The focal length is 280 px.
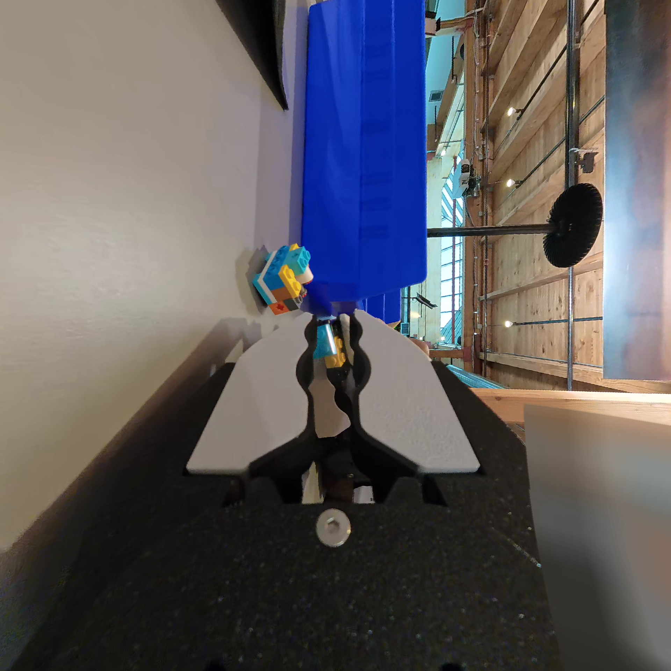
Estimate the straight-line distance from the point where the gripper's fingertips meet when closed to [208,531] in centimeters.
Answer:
10.7

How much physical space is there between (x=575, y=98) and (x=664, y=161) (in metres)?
2.108

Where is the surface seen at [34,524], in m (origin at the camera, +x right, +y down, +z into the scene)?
(-0.058, 0.036, 0.054)

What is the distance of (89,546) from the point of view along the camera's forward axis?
0.167ft

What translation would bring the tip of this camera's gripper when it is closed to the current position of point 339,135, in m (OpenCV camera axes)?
(0.004, -0.164, 0.099)

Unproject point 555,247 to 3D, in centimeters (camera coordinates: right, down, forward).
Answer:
(121.7, -48.4, 155.8)

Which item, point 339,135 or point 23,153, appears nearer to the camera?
point 23,153

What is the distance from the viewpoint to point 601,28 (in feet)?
9.798

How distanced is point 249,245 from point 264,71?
4.20 inches

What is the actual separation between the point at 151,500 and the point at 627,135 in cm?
289.0

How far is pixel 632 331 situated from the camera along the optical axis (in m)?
1.800

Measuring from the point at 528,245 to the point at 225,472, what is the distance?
5819mm

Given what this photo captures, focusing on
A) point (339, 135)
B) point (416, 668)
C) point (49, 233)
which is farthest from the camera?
point (339, 135)

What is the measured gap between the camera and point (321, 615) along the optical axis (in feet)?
0.133

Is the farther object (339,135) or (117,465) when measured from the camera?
(339,135)

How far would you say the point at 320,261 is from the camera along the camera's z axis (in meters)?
0.237

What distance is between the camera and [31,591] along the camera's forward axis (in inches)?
2.11

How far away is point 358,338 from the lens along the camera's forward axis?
0.357 feet

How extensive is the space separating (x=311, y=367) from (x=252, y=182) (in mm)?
108

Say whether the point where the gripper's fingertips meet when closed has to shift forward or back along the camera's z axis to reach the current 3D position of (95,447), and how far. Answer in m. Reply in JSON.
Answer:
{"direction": "back", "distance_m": 0.078}

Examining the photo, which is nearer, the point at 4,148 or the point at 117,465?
the point at 4,148

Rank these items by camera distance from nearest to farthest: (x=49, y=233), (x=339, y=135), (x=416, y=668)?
(x=416, y=668) → (x=49, y=233) → (x=339, y=135)

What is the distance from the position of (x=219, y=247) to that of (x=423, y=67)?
24.6 cm

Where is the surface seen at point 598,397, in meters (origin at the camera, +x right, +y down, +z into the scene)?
(1.577, 0.372, 1.688)

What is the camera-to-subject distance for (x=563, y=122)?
12.781 ft

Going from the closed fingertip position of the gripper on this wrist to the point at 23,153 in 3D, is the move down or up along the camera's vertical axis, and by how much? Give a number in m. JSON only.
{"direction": "up", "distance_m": 0.024}

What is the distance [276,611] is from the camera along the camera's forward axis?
4.1 cm
